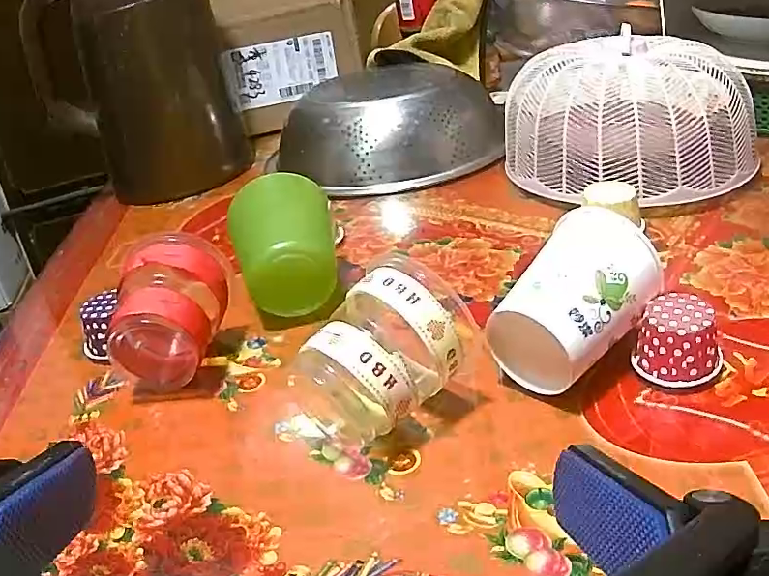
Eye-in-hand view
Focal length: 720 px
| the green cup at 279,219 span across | 6.0 cm. |
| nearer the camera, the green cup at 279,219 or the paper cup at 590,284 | The paper cup. |
